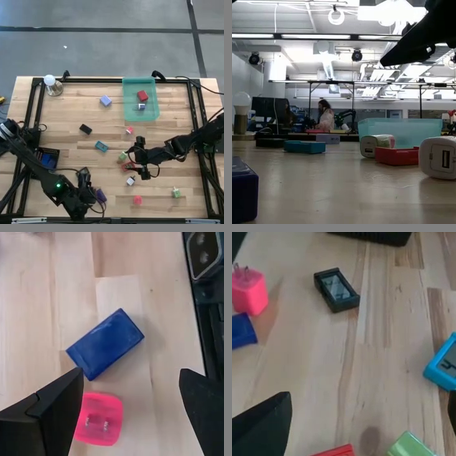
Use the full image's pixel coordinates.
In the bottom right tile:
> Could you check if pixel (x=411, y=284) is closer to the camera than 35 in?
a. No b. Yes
b
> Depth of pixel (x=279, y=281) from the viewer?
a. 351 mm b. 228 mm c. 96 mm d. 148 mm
a
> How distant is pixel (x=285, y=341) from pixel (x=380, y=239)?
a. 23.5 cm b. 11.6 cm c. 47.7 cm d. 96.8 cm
a
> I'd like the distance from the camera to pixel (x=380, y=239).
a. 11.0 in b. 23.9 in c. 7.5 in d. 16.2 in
d
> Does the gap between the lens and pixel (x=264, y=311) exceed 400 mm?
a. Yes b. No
b
